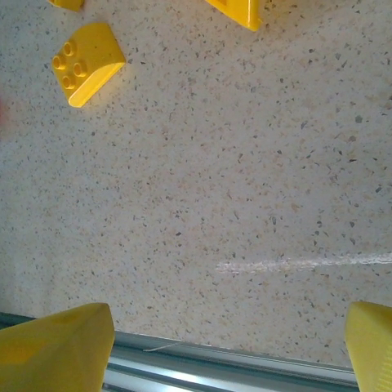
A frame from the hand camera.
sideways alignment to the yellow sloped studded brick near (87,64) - Left: 3.8 in.
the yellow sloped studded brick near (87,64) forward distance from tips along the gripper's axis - 6.8 in.
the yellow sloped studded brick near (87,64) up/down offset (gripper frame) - Up: 2.3 in.
